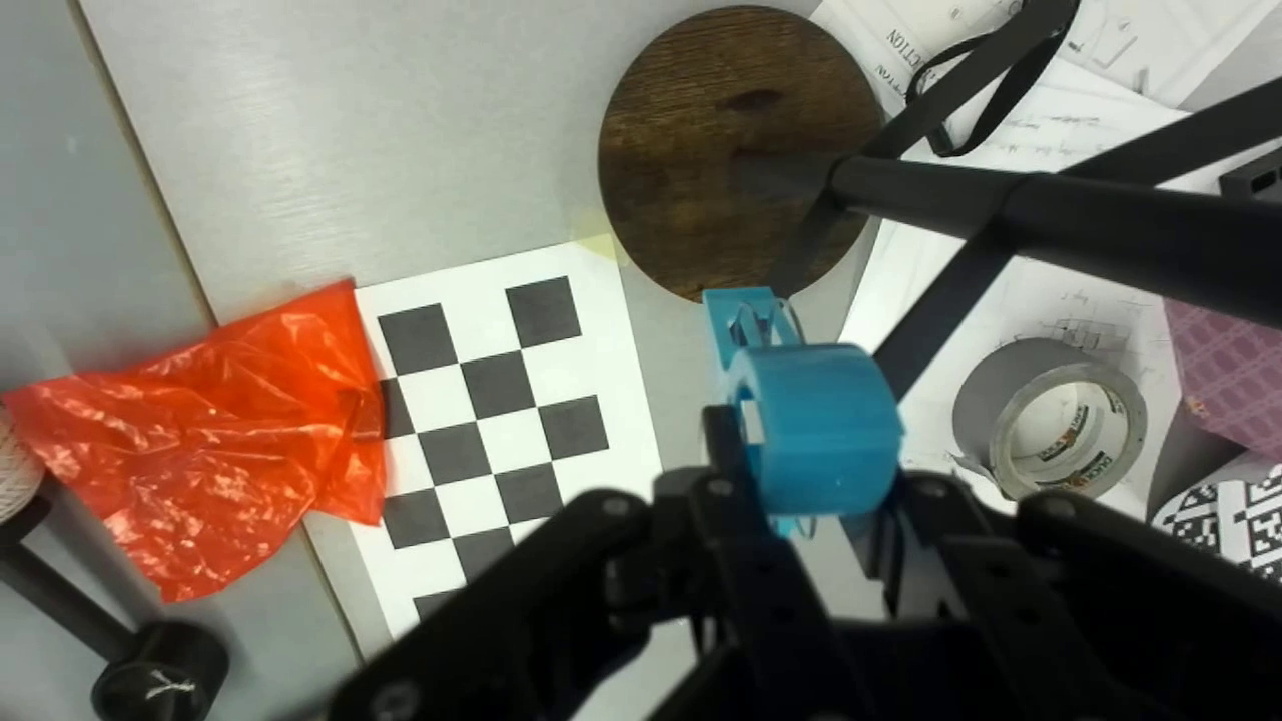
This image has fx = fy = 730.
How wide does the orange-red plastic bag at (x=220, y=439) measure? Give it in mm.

183 millimetres

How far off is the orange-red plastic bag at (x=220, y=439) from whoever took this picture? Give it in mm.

444 millimetres

